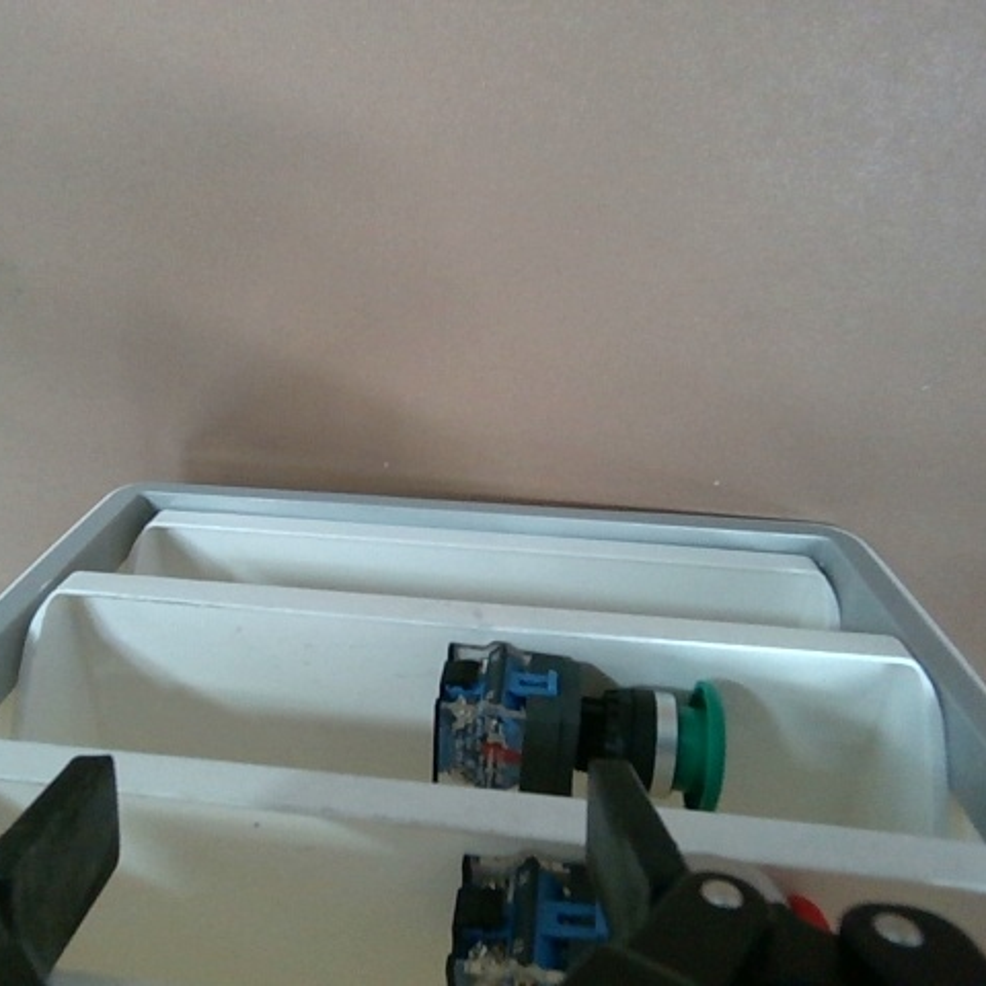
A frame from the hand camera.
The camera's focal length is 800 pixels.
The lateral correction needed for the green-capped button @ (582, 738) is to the right.
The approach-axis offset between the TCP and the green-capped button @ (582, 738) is 5.1 centimetres.
